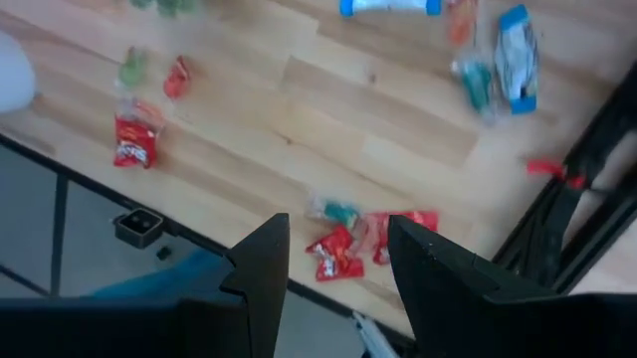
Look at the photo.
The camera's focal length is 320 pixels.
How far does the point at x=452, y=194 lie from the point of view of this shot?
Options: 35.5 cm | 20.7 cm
35.5 cm
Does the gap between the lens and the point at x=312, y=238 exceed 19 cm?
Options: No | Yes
Yes
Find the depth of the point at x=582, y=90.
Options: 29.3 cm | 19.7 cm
29.3 cm
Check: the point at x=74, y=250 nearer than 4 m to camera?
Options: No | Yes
Yes
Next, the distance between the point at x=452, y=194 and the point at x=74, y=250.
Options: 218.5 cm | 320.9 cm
218.5 cm
